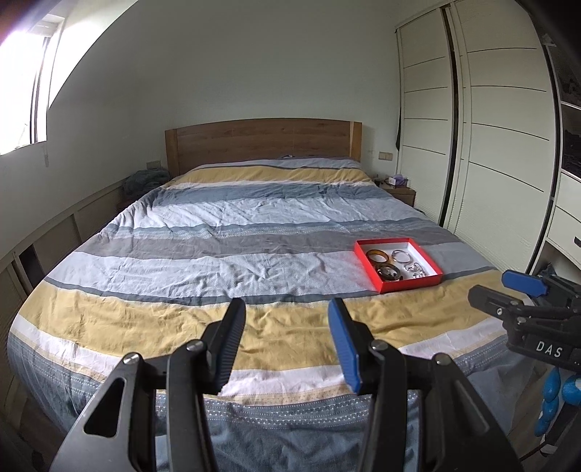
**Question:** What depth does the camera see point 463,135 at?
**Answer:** About 1127 millimetres.

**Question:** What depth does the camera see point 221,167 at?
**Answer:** About 1605 millimetres.

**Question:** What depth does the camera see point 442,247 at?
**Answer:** About 682 millimetres.

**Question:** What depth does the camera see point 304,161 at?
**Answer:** About 1740 millimetres.

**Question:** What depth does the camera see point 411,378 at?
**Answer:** About 63 millimetres.

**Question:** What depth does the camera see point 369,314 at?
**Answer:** About 442 millimetres.

